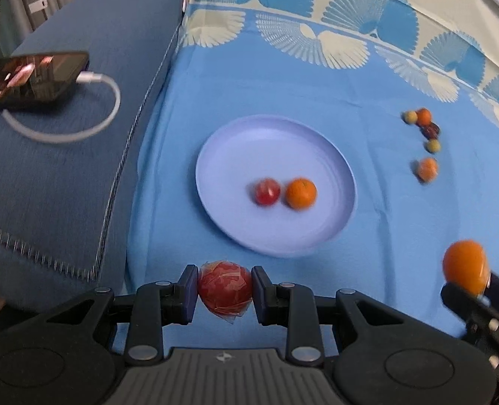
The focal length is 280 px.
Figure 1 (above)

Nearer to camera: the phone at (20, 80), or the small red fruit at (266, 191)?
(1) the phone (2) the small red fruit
1

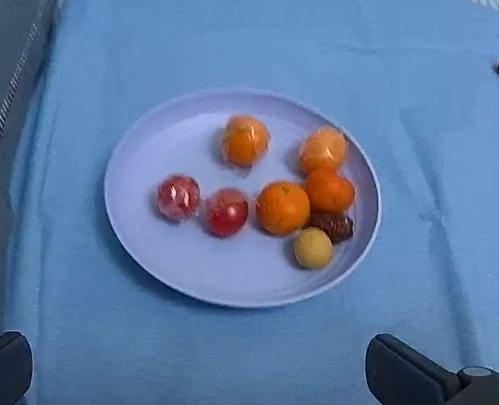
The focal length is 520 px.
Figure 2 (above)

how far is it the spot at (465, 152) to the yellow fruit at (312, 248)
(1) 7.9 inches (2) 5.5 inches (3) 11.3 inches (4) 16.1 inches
1

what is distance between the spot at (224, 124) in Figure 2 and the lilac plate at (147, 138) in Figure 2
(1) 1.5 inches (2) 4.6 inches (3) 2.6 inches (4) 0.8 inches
3

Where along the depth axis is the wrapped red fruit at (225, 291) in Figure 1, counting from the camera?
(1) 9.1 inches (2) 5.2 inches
2

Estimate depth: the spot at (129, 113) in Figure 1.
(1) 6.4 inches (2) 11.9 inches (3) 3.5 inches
2

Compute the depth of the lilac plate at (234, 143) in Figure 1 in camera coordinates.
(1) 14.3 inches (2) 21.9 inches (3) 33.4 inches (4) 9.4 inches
1

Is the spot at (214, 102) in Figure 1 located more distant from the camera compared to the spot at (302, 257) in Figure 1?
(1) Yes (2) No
1

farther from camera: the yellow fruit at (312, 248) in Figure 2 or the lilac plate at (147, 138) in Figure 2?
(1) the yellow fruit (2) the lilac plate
2

